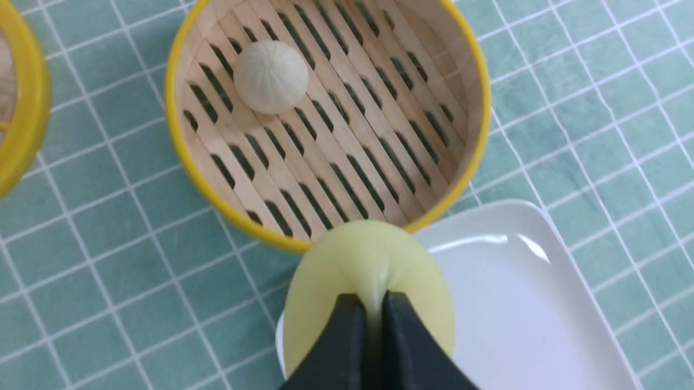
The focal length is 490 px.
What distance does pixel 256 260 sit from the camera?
1.219 feet

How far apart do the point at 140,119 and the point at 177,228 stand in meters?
0.088

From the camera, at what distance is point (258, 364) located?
363mm

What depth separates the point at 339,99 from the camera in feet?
1.200

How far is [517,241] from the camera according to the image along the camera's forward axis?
1.295 ft

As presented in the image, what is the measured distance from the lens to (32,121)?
34.5cm

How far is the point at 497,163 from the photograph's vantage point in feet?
1.317

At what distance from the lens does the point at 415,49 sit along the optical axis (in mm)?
373

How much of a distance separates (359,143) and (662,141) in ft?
0.883

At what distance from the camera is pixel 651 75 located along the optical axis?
43.0cm

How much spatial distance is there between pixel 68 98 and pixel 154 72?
0.066m

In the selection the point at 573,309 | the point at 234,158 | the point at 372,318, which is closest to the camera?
the point at 372,318

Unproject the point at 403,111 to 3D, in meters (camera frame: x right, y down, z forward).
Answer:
(0.041, -0.067, 0.369)

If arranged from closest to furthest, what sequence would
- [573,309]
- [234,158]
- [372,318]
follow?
[372,318], [234,158], [573,309]

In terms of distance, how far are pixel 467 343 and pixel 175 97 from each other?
273mm

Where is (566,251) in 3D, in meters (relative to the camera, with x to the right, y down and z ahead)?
(0.175, 0.040, 0.398)

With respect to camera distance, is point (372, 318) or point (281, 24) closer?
point (372, 318)

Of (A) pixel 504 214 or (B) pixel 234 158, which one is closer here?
(B) pixel 234 158

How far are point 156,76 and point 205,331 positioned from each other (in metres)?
0.197

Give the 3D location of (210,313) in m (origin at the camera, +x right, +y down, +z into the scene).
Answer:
(-0.103, 0.083, 0.363)

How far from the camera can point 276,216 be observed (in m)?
0.353

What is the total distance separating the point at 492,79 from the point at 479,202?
0.105 metres

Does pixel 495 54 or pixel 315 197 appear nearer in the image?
pixel 315 197
